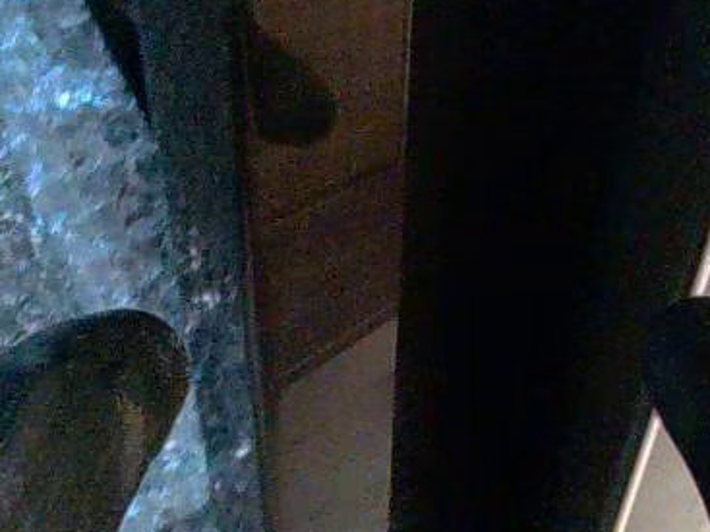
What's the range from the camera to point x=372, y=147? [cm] Approximately 10.5 centimetres.
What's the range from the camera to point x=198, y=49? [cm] Approximately 9.7 centimetres.
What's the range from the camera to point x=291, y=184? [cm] Approximately 10.4 centimetres.
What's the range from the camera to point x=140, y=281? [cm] Approximately 13.6 centimetres.
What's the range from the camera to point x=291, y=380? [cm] Approximately 12.4 centimetres.
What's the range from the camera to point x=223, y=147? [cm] Approximately 10.2 centimetres.
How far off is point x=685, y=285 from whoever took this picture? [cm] Estimated at 10.6 centimetres.
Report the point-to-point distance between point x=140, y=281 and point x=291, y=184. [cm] Around 4.5 centimetres, point to point.
